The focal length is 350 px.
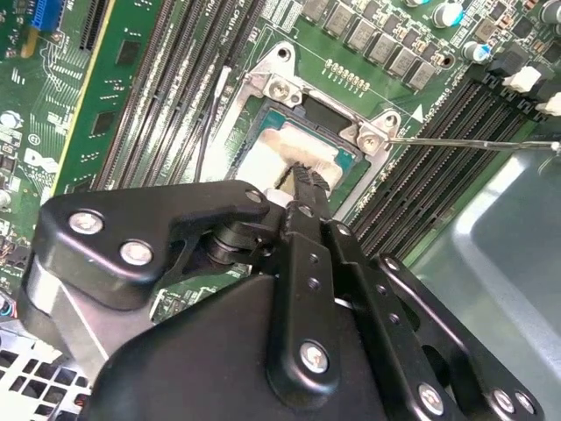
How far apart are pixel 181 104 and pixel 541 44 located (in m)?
0.153

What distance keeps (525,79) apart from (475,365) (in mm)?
110

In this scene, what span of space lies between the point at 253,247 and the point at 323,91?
79 mm

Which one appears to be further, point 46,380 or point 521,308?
point 46,380

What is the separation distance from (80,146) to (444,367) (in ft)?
0.475

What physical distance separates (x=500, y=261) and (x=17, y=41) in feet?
0.696

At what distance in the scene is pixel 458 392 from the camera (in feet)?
0.289

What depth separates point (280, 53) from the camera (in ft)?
0.474

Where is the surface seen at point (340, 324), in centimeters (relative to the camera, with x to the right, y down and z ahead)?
(1.5, 2.8, 8.4)

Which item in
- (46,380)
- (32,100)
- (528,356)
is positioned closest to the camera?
(528,356)

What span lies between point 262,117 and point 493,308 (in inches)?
5.01

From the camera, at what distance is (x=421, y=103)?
0.505 ft

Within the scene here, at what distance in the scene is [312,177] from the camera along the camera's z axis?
15.4 centimetres

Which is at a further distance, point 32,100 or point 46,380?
point 46,380

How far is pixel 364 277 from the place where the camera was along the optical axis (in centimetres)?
9.6

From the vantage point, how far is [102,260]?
6.3cm

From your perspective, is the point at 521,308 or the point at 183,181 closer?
the point at 521,308

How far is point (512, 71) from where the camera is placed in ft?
0.428

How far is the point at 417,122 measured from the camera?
158 millimetres

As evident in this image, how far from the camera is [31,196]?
0.565 feet

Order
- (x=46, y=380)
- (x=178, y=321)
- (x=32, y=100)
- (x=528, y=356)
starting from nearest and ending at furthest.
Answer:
(x=178, y=321) → (x=528, y=356) → (x=32, y=100) → (x=46, y=380)

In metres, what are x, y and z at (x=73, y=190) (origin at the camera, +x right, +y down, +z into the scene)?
(-0.087, -0.008, 0.145)

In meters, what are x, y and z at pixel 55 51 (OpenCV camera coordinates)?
(-0.092, -0.065, 0.141)
